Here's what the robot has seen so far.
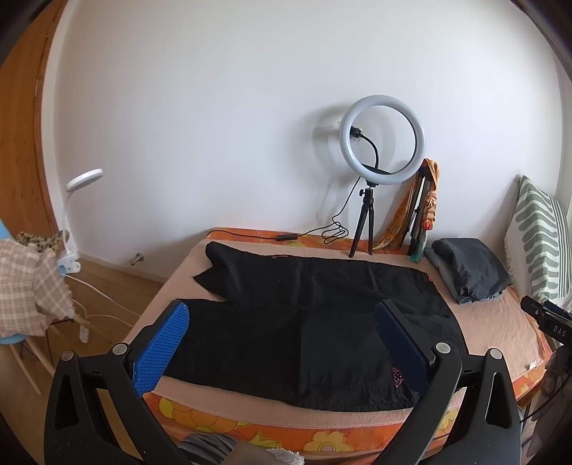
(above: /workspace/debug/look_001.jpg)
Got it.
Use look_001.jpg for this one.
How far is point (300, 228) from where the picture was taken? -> 77.0 cm
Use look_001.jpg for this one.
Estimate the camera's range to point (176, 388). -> 27.2 cm
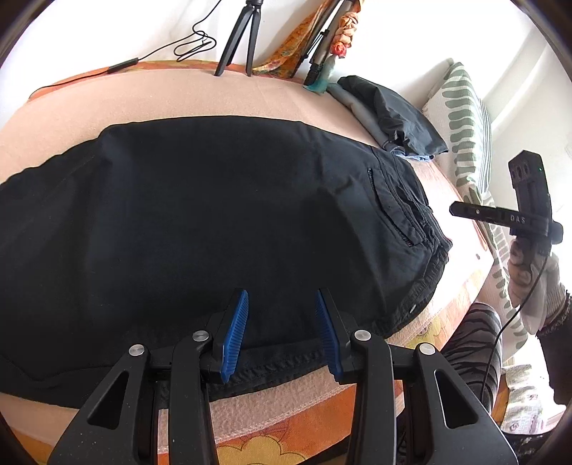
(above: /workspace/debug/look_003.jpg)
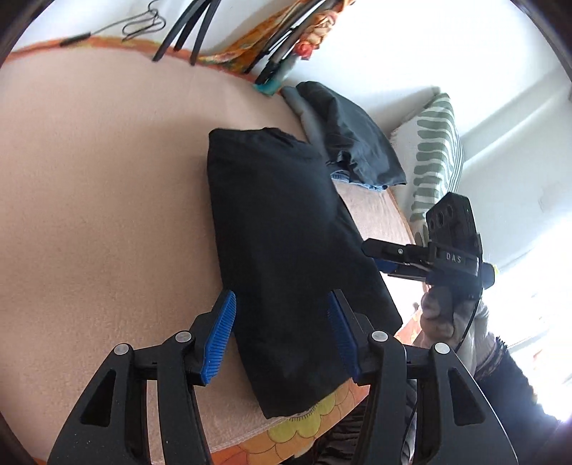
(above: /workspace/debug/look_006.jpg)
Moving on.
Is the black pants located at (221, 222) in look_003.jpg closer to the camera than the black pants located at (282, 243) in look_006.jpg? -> yes
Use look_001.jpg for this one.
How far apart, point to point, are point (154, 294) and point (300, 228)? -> 77.3 cm
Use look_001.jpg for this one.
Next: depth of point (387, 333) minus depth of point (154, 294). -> -83.8 cm
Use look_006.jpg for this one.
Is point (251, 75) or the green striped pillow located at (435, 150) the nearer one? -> point (251, 75)
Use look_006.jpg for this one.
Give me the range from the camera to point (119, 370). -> 5.3 cm
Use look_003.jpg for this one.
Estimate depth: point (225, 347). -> 6.9 cm
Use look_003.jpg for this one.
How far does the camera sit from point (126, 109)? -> 19.2 cm
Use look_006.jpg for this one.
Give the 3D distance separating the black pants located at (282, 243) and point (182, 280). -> 8.7 cm
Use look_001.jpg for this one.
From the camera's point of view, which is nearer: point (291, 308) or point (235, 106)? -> point (291, 308)
